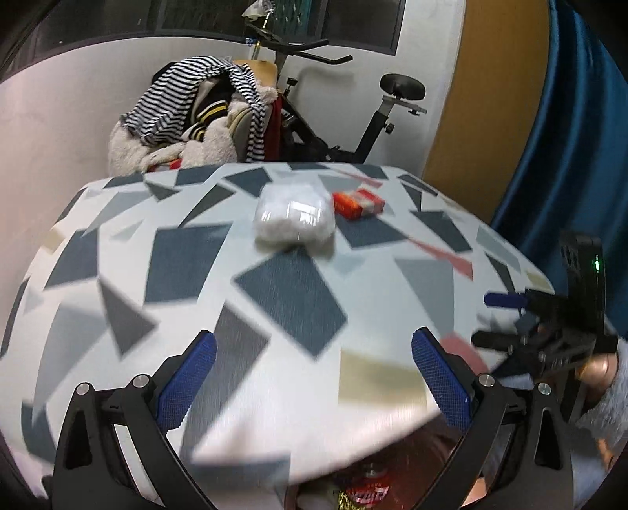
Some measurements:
Input: distance from camera to the white plastic bag @ (293, 221)?
(1) 10.8 in
(2) 7.0 in
Output: (1)
Input: Is the spot at (262, 214) more remote from the camera than the red box @ (357, 203)?
(1) No
(2) Yes
Output: (1)
Input: Is the spot at (252, 317) more than 5.1 in from where the picture was taken?
(1) No
(2) Yes
Output: (2)
Input: Ranking the spot at (302, 153) and the spot at (262, 223) by distance from the camera, which comes out farther?
(1) the spot at (302, 153)
(2) the spot at (262, 223)
Output: (1)
Input: Let me check the distance from the red box @ (357, 203) to the white plastic bag @ (293, 221).
(1) 13.5 in
(2) 29.5 in
(3) 64.7 in
(4) 6.2 in
Output: (4)
Input: The spot at (439, 279) — depth?
(1) 24.7 in
(2) 11.9 in
Output: (2)
Input: What's the camera depth reading for the spot at (355, 334)?
(1) 8.8 in
(2) 18.6 in
Output: (1)
Input: How far is the spot at (470, 126) from me, looking through this camera?
(1) 20.7 in
(2) 11.3 in
Output: (1)
